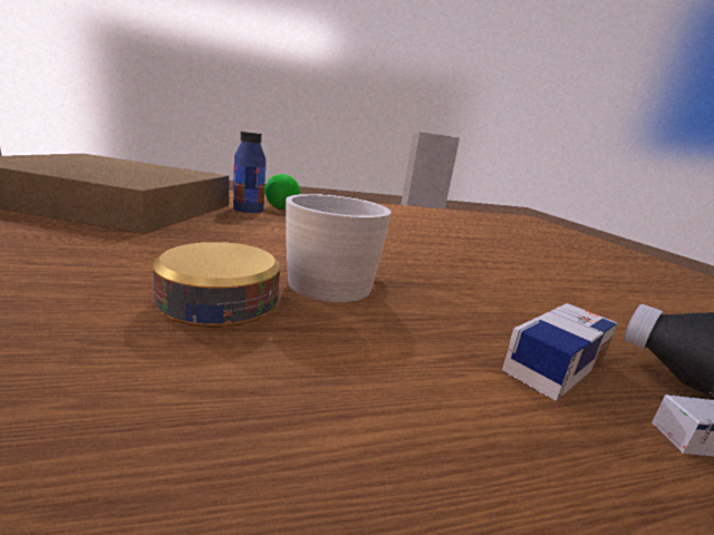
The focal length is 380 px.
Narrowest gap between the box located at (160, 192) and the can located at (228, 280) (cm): 14.7 cm
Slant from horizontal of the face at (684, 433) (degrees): 90 deg
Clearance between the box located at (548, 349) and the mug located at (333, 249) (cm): 12.1 cm
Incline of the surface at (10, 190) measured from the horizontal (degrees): 90 deg
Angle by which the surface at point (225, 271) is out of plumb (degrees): 90 deg
